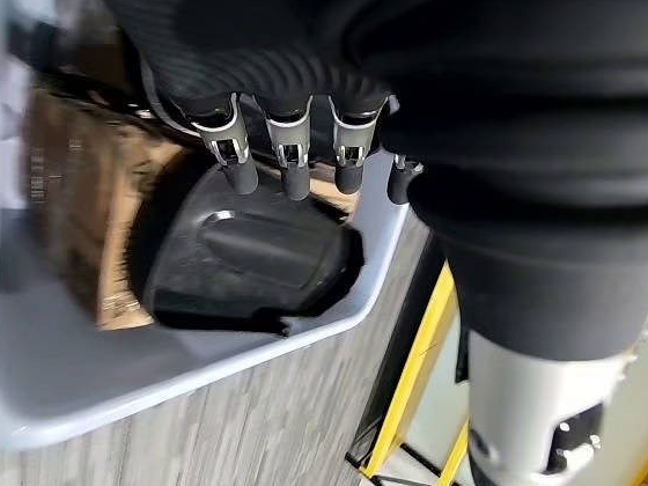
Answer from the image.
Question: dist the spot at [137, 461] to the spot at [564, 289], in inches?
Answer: 34.4 inches

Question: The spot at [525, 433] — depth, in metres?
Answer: 0.066 metres

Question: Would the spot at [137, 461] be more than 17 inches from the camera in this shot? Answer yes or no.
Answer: yes

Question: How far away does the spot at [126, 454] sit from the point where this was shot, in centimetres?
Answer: 66.7 centimetres

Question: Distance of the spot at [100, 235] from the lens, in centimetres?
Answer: 21.8 centimetres

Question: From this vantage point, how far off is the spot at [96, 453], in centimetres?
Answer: 61.5 centimetres

